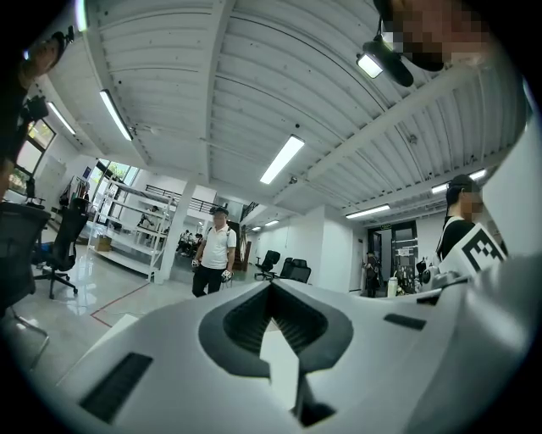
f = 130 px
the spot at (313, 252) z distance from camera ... 357.0 cm
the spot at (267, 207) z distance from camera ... 444.7 cm
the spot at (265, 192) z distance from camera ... 383.6 cm
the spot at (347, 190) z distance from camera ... 283.2 cm
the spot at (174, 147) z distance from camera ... 226.3 cm
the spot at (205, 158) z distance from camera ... 233.1 cm
